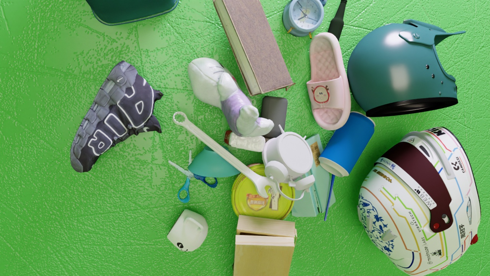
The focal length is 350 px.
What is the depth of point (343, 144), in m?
0.792
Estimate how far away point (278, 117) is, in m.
0.789
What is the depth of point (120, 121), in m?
0.712
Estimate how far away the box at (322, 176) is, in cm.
86.7
